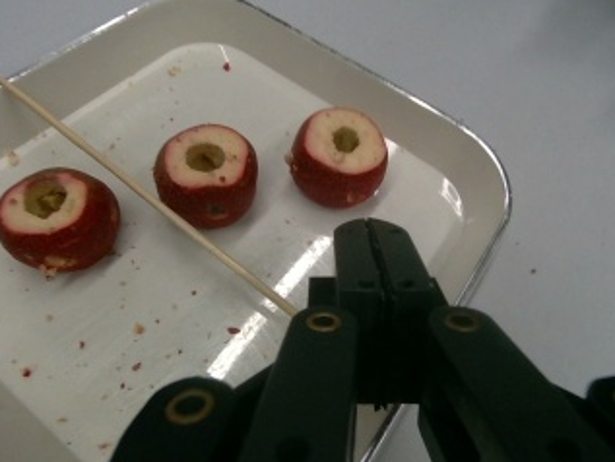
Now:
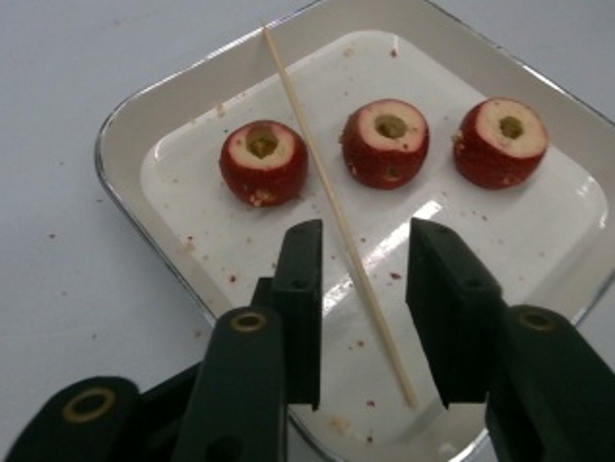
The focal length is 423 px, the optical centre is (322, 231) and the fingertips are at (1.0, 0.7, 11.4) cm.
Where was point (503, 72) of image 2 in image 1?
[342, 77]
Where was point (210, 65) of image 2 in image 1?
out of view
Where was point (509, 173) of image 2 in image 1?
[349, 191]
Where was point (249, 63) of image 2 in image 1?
[47, 96]
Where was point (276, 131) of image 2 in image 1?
[64, 181]
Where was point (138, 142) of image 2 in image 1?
out of view
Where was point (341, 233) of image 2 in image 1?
[167, 289]
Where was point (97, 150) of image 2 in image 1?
out of view
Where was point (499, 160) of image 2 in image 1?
[335, 178]
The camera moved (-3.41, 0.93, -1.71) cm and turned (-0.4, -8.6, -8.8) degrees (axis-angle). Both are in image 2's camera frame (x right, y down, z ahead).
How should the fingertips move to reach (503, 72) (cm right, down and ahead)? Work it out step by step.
Same point in image 1: (342, 77)
Lens distortion: small
With the camera's turn undone = (342, 77) rotated by (0.4, 8.6, 8.8) degrees = (431, 80)
Shift in x = 431 - 503 = -72 px
Pixels from centre = 431 - 322 = 109 px
Depth = (focal length × move right - pixels from centre × move ahead) / shift = (423 × (-3.41) - 109 × (-1.71)) / (-72) = (-1442.43 - (-186.39)) / (-72) = -1256.04 / (-72) = 17.4 cm
Right of the camera = (x - centre x) × depth / focal length = (503 - 322) × 17.4 / 423 = 7.4 cm
Down from the camera = (y - centre y) × depth / focal length = (72 - 231) × 17.4 / 423 = -6.5 cm
From the fingertips = (right, down, depth) - fingertips = (7.4, -6.5, 17.4) - (1.0, 0.7, 11.4) = (6.4, -7.2, 6.0) cm
Between the fingers? no
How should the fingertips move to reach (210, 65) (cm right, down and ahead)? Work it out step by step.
Same point in image 1: out of view, so can't triangulate
Depth by eye ≈ 15.7 cm
Right of the camera = (x - centre x) × depth / focal length = (210 - 322) × 15.7 / 423 = -4.2 cm
Down from the camera = (y - centre y) × depth / focal length = (65 - 231) × 15.7 / 423 = -6.2 cm
From the fingertips = (right, down, depth) - fingertips = (-4.2, -6.2, 15.7) - (1.0, 0.7, 11.4) = (-5.2, -6.9, 4.3) cm
Between the fingers? no
